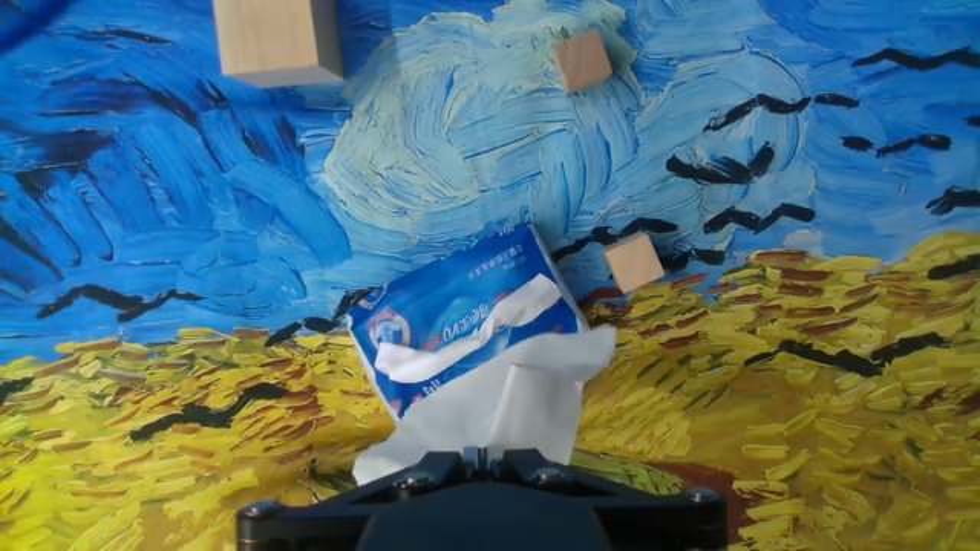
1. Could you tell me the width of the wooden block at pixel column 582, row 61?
3.0 cm
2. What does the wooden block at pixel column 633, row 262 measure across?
3.0 cm
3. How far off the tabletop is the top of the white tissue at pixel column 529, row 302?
7.0 cm
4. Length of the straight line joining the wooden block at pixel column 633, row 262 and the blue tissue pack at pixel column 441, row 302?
12.7 cm
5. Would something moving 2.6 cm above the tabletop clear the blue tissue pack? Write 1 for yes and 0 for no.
0
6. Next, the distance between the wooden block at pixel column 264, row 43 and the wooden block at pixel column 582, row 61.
19.4 cm
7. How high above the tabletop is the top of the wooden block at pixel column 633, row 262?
2.9 cm
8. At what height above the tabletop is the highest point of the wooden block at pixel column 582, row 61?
2.8 cm
